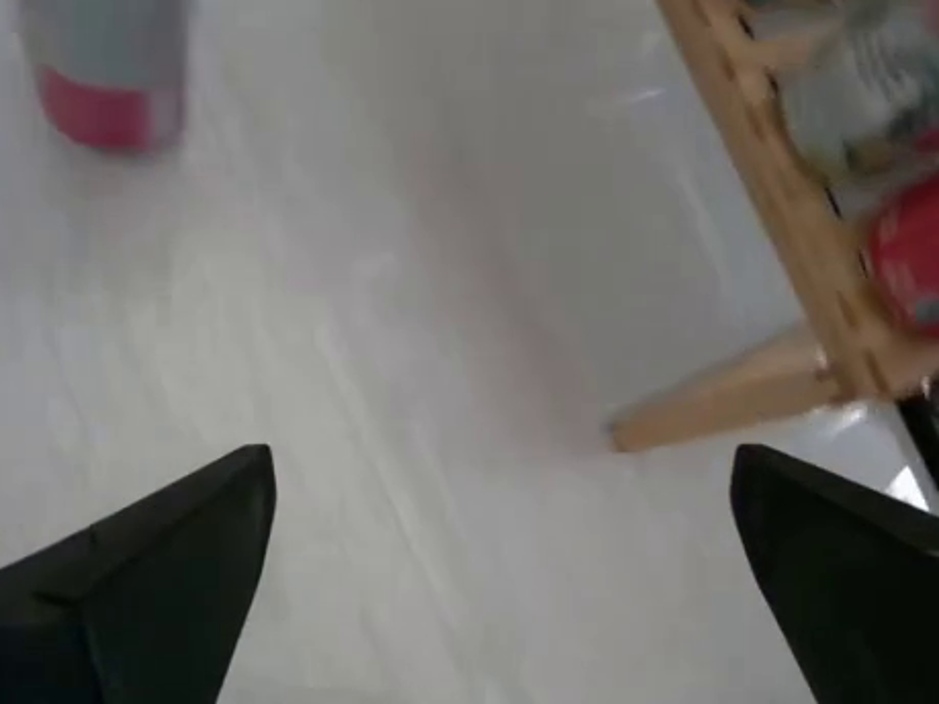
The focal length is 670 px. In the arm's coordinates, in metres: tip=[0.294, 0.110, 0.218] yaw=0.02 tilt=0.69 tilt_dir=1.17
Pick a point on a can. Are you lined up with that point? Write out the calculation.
Can: pixel (107, 44)
Where the gripper would land if lowered straight down: (313, 524)
Offset right in the image ≈ -0.101 m
Offset up in the image ≈ 0.179 m
Image right, in the arm's axes = (cos(yaw), sin(yaw)) = (cos(0.02), sin(0.02)) = (1.000, 0.020)
Image up, in the arm's axes = (-sin(yaw), cos(yaw)) = (-0.020, 1.000)
Move = offset right * image right + offset up * image up = -0.101 * (1.000, 0.020) + 0.179 * (-0.020, 1.000) = (-0.105, 0.177) m
Goal = tip + move = (0.294, 0.110) + (-0.105, 0.177) = (0.189, 0.287) m
Distance to move = sqrt((-0.105)^2 + 0.177^2) = 0.206 m
Lined up (within 0.02 m)? 0.206 >= 0.02, so no
